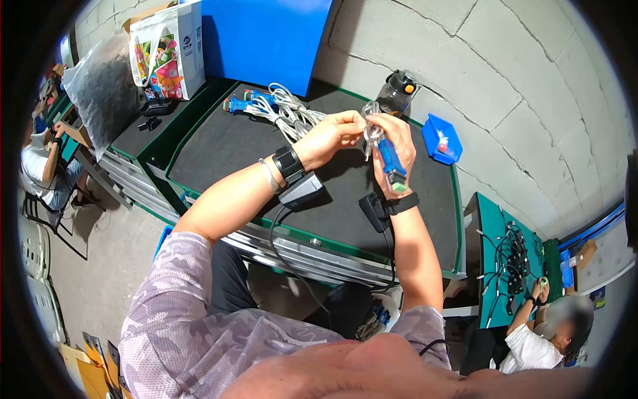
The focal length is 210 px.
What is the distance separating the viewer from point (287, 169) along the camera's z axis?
0.980 feet

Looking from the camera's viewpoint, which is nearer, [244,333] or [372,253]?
[244,333]

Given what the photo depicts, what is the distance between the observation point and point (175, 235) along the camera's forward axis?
9.09 inches

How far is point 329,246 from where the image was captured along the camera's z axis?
0.379 metres

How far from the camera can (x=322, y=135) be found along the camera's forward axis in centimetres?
29.6

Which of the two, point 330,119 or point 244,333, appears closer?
point 244,333

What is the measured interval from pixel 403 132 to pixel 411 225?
5.98 inches

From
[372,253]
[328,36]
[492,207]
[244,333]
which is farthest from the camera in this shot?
[492,207]

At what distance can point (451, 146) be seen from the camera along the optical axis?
54.2cm

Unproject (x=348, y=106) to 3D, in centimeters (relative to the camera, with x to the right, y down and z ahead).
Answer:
(5.2, -27.6, 54.6)

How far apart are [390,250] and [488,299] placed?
58.8 cm

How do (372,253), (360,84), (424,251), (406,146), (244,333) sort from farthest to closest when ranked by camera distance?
(360,84)
(372,253)
(424,251)
(406,146)
(244,333)

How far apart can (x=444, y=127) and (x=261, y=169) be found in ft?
1.907

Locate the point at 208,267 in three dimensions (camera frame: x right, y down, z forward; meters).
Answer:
(-0.169, 0.092, 0.236)

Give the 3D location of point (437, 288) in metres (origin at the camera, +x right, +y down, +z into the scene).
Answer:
(0.200, 0.163, 0.318)

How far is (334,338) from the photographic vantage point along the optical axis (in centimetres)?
30.1

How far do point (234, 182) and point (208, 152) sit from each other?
0.156 meters

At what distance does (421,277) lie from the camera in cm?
32.0

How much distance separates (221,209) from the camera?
0.266 metres

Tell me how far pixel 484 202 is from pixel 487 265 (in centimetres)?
30.0

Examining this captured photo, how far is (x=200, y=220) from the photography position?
0.254 meters

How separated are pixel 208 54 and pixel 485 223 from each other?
118.0 centimetres

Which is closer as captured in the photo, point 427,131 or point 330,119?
point 330,119
